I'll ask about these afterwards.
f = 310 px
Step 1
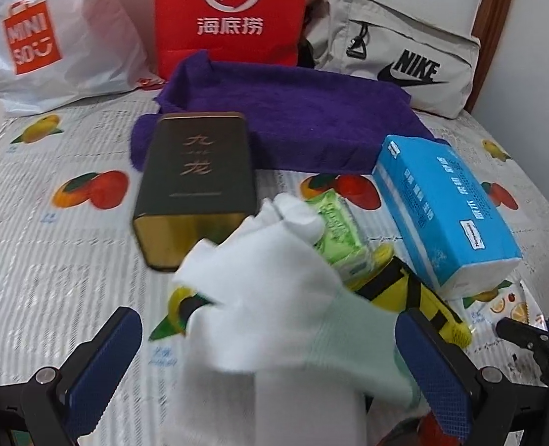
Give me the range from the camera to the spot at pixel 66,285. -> 18.6 centimeters
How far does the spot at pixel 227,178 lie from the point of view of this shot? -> 19.1 centimeters
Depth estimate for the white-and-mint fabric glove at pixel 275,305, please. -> 13.6 centimeters
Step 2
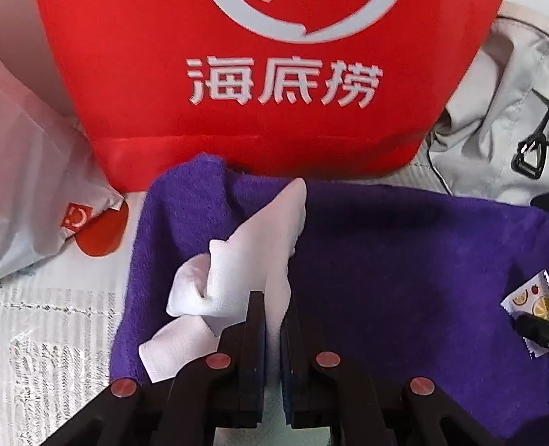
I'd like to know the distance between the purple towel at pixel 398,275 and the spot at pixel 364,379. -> 14.0 centimeters
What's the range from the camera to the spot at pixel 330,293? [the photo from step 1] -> 13.5 centimeters
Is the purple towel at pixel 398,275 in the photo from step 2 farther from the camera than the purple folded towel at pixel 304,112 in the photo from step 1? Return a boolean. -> false
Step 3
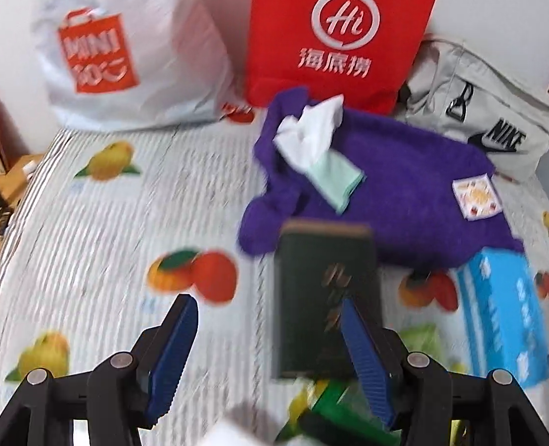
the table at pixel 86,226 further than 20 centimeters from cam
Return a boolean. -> true
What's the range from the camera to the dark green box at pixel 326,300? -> 20.6 centimeters
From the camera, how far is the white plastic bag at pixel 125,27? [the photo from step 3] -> 21.4 centimeters
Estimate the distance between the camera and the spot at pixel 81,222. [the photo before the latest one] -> 17.2 centimeters
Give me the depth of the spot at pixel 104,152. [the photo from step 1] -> 29.0 centimeters
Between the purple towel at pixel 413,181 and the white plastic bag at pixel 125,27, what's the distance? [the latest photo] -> 38.4 centimeters
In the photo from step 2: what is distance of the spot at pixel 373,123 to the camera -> 16.7 centimeters
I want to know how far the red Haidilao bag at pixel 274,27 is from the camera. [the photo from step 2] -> 10.8 centimeters
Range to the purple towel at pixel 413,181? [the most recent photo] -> 37.6 centimeters
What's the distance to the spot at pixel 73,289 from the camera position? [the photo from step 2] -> 15.6 centimeters
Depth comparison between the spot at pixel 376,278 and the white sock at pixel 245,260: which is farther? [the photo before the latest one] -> the spot at pixel 376,278
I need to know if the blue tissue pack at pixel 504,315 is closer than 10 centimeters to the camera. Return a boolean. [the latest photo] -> false
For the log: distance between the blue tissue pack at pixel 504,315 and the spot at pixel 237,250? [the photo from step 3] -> 27.6 centimeters
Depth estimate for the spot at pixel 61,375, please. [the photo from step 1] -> 6.1 centimeters
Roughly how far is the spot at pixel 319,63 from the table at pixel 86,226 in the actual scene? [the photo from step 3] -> 34.1 centimeters
